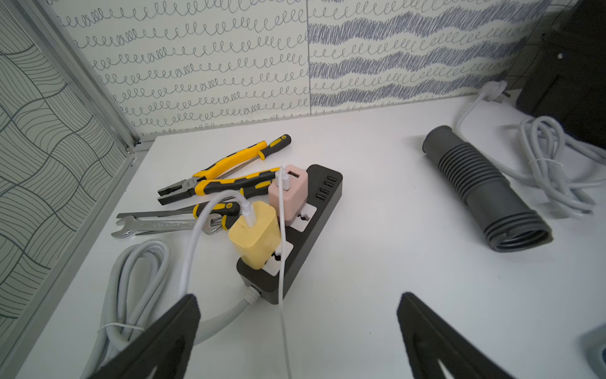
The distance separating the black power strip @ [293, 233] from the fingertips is 11.5 cm.
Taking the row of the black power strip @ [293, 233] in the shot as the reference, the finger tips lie below it.
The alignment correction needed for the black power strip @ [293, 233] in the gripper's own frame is 0.6 cm left and 4.7 cm down.
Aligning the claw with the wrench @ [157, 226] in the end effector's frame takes 17.4 cm left and 7.3 cm down.
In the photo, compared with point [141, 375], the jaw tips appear higher.
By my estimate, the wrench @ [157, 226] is 26.1 cm from the camera.
